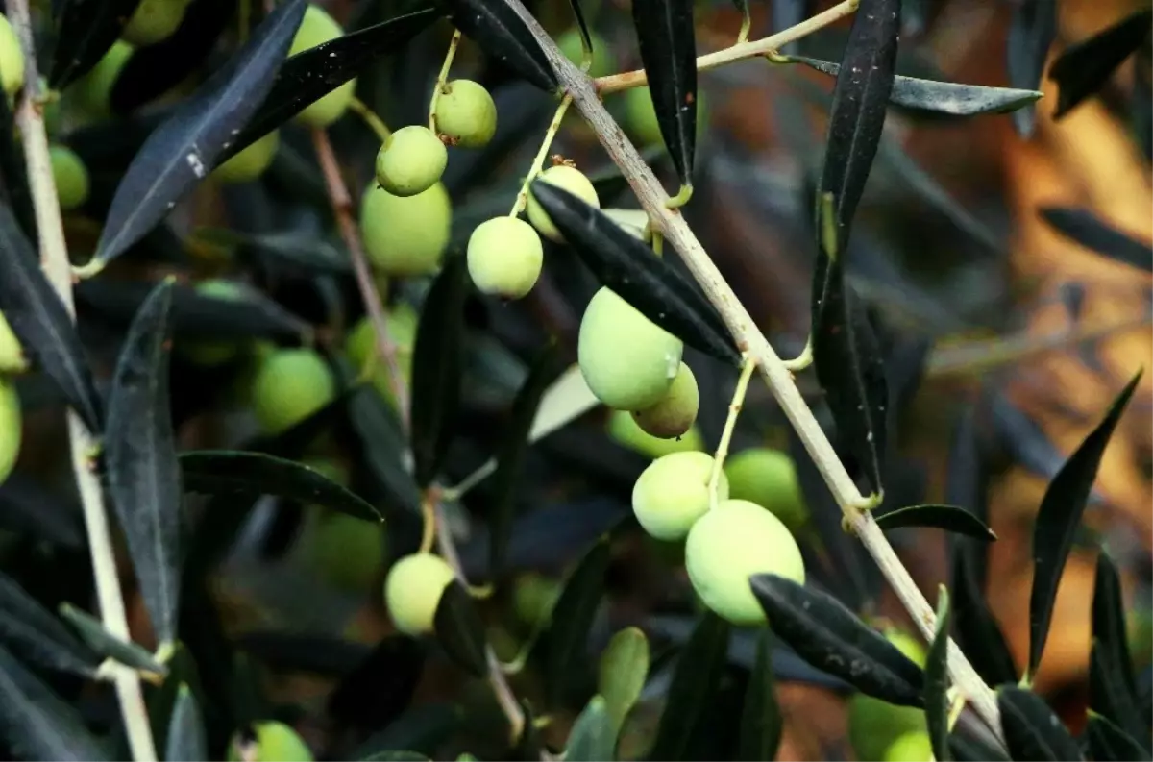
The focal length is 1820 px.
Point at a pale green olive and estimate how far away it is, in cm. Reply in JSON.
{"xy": [625, 354], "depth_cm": 24.1}
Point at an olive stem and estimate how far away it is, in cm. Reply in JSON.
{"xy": [361, 269], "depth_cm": 36.4}
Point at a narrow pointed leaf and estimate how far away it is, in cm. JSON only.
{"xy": [145, 459], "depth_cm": 28.2}
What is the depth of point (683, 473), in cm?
24.7
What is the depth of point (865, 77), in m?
0.25
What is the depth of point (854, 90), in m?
0.25
